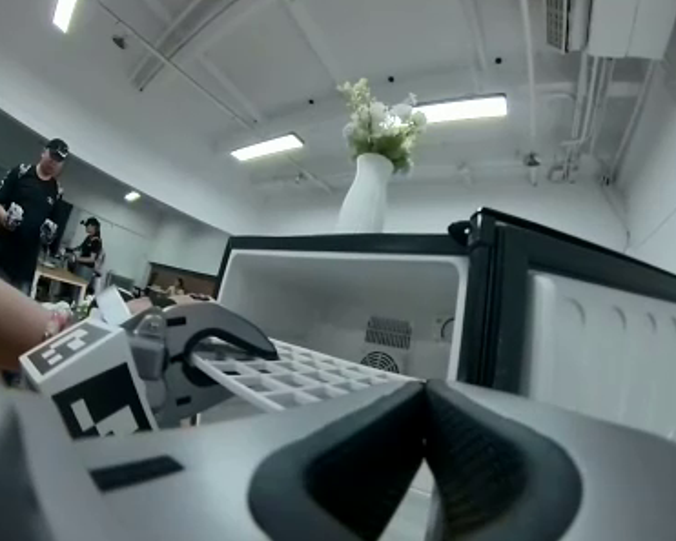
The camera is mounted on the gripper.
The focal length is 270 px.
> Give me the direct distance from the shelf at (299, 372) to the surface at (532, 139). (in cm) Return JSON.
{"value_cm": 275.4}
> Which has the larger depth value, the surface at (414, 341) or the surface at (580, 184)? Return JSON.
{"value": "surface at (580, 184)"}
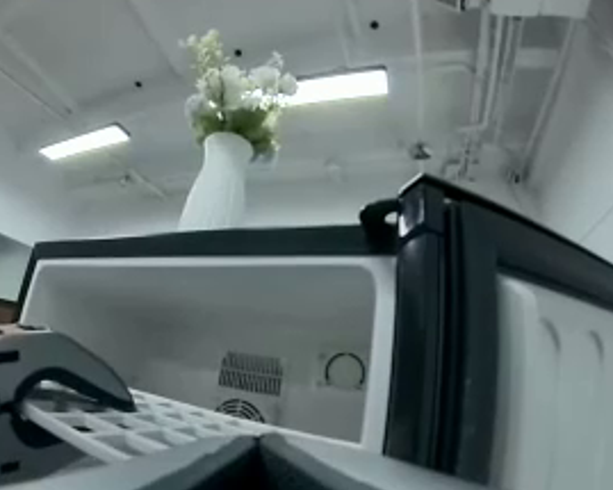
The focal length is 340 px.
> Give me the direct distance from the surface at (577, 167) to the shelf at (140, 422). (in cm) Return JSON.
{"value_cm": 287.6}
> Which has the larger depth value, the surface at (12, 276) or the shelf at (140, 422)? Return JSON.
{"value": "surface at (12, 276)"}
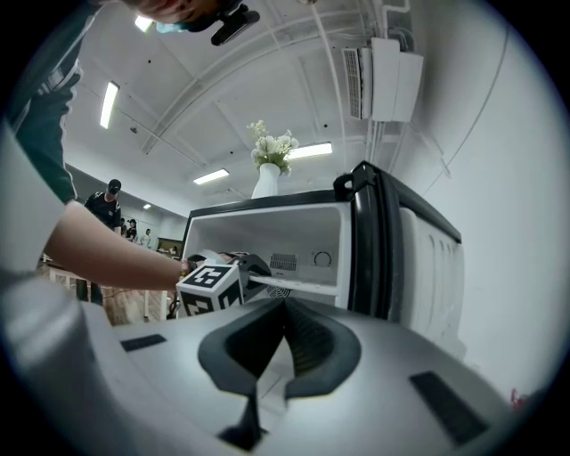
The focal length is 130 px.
> Give me the direct distance from the surface at (172, 186) to the surface at (386, 141). (in cm) Return JSON.
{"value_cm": 590.1}
> Which has the larger depth value, the surface at (282, 155) or the surface at (172, 186)? Return JSON.
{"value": "surface at (172, 186)"}
